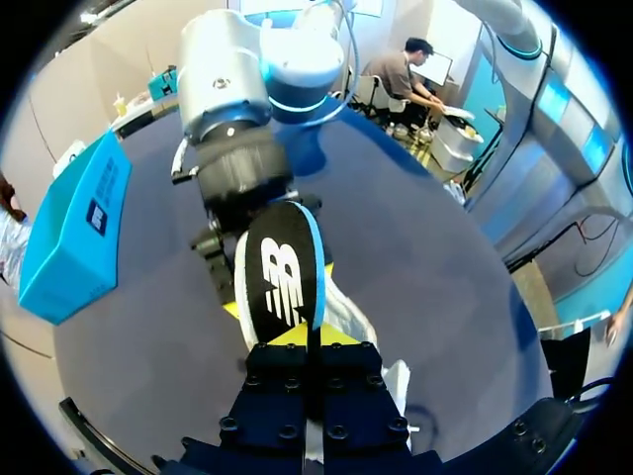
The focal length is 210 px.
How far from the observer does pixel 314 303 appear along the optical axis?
11.2 cm

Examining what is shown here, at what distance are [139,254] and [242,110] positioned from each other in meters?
0.287

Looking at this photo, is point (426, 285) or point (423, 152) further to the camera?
point (423, 152)

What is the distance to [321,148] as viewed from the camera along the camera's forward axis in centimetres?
40.0

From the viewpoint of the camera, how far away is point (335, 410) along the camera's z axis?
5.4 cm

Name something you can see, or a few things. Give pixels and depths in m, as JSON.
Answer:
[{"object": "black insole", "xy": [282, 272], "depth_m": 0.127}]

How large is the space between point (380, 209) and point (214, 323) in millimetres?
294

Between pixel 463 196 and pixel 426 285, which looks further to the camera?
pixel 463 196

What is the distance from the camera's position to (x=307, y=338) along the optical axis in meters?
0.097

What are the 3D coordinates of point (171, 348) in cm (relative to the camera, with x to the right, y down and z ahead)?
(-18.5, 13.7, 19.7)

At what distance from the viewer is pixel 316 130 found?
0.439 m

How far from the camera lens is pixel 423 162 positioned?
1.673m

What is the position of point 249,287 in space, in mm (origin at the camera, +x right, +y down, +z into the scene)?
(-47, 33, 143)

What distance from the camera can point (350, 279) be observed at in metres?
0.263

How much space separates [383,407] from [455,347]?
250 millimetres

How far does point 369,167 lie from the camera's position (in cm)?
37.7

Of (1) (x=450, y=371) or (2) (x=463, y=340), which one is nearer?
(1) (x=450, y=371)

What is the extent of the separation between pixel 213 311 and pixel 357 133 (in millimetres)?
467
